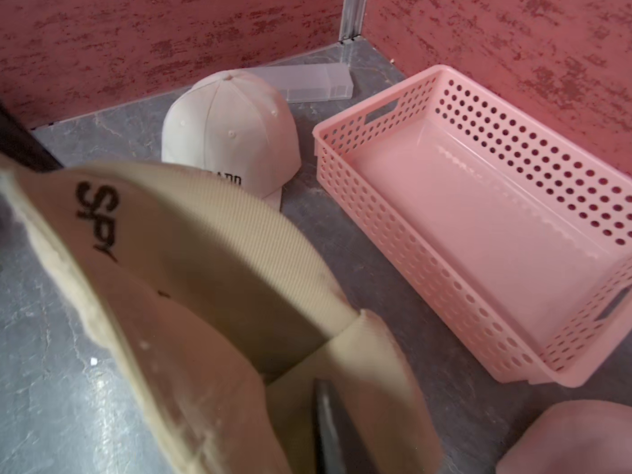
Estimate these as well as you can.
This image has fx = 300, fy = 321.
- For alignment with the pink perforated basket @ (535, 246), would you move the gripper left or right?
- Right, no doubt.
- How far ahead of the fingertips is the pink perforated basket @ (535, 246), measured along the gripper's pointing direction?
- 27.3 cm along the approach axis.
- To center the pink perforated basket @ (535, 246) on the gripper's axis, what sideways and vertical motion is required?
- You'd move 31.9 cm right and 10.5 cm down.
